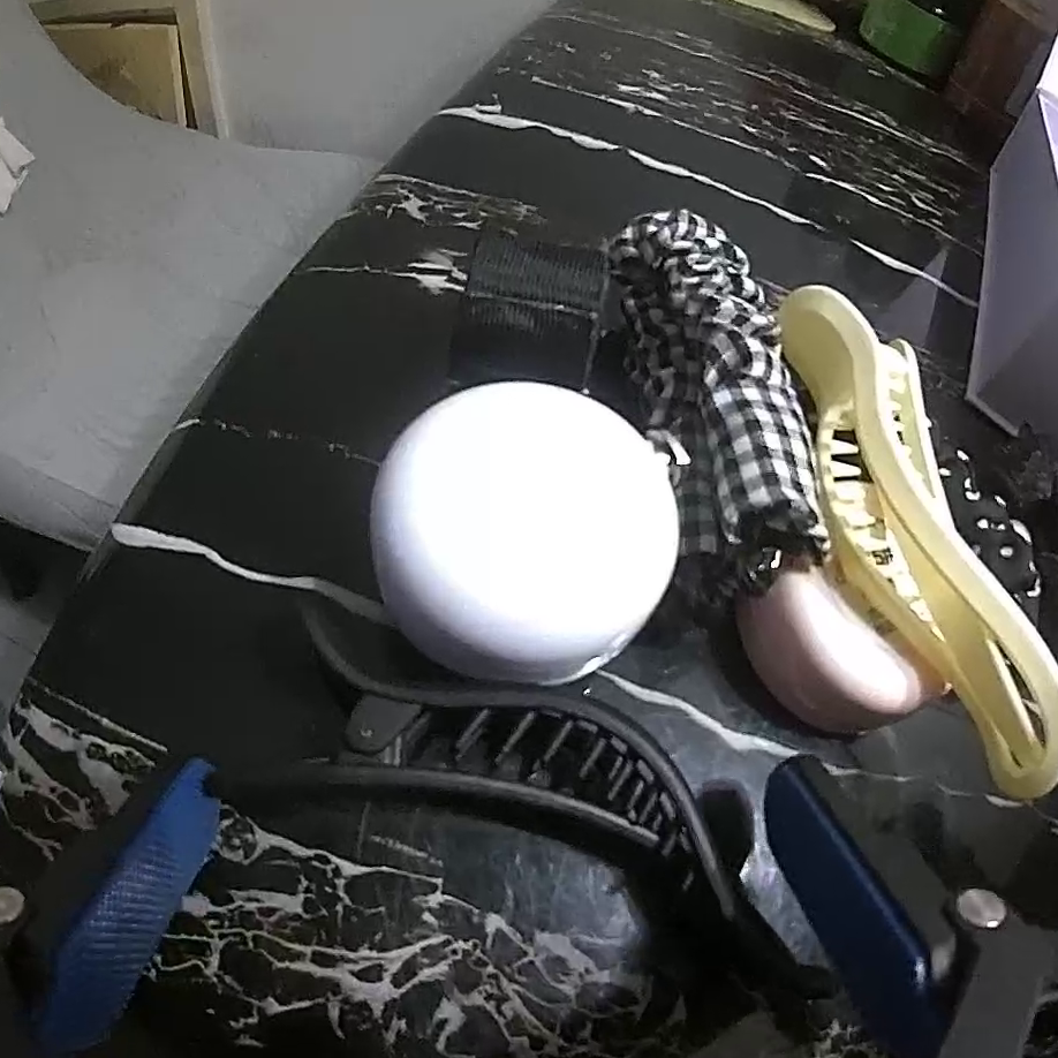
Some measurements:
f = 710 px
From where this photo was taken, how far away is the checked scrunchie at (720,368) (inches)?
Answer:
Looks like 5.0 in.
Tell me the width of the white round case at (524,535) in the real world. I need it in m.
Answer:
0.048 m wide.
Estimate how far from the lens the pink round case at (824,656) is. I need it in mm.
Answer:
Close to 114 mm.
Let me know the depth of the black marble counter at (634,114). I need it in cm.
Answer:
Roughly 23.2 cm.
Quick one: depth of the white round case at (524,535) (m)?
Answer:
0.103 m from the camera.
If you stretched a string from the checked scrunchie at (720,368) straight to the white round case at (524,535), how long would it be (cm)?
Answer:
It's about 5.6 cm.
